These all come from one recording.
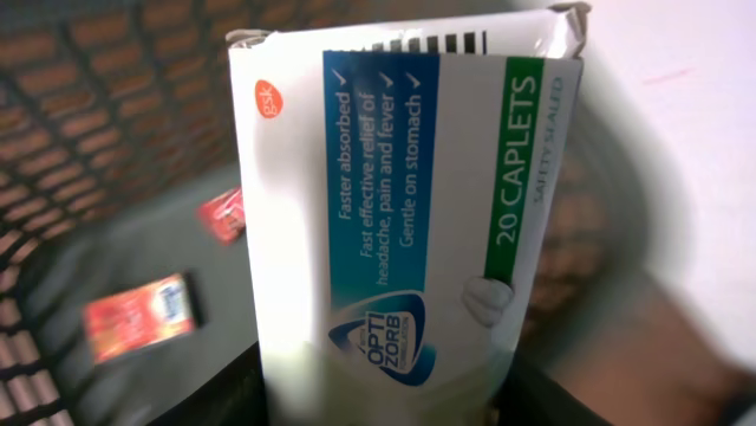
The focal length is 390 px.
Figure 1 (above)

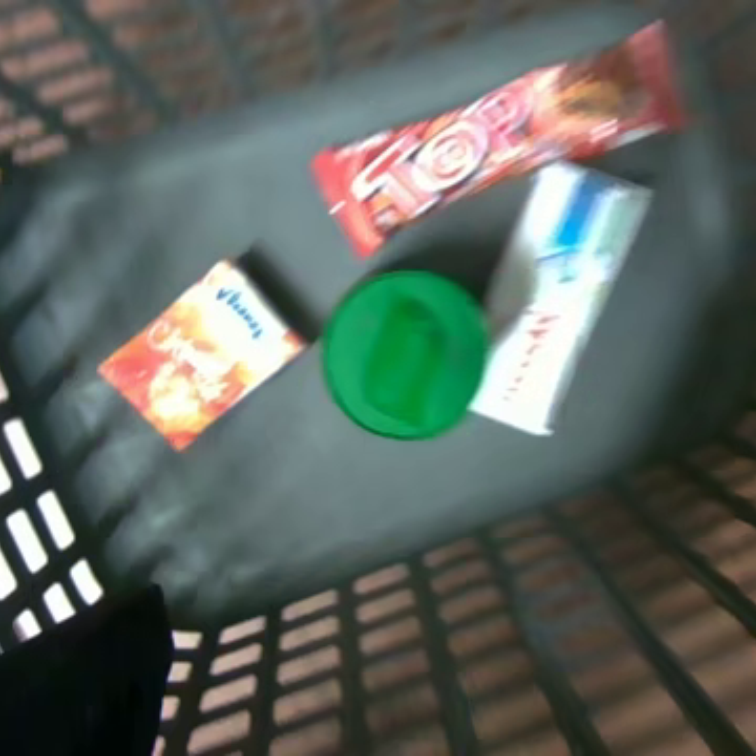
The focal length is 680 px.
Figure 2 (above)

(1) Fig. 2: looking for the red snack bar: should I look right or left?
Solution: right
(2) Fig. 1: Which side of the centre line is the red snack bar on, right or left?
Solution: left
